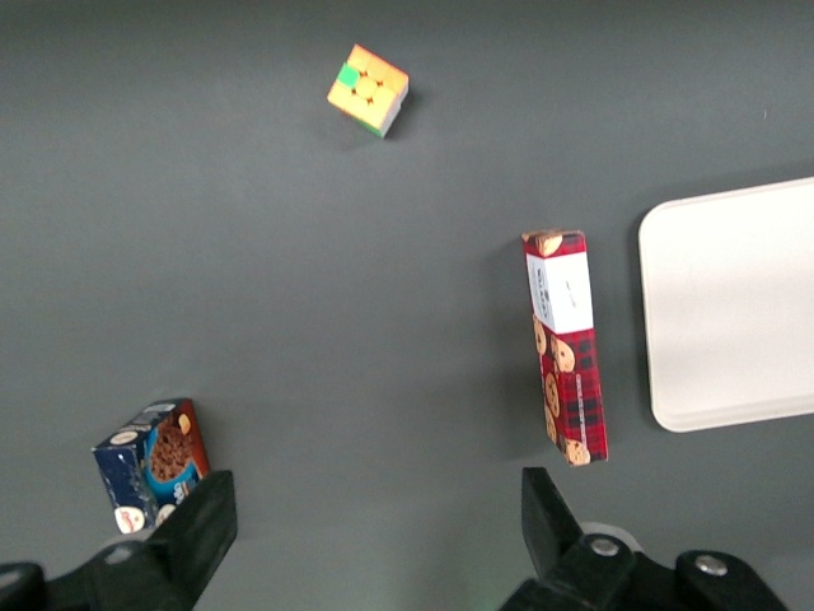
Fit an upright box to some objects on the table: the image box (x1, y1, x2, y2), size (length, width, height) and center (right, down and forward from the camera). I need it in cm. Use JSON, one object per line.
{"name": "red cookie box", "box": [523, 229, 608, 466], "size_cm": [23.3, 5.0, 9.0], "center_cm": [16.1, 3.7, 51.7]}

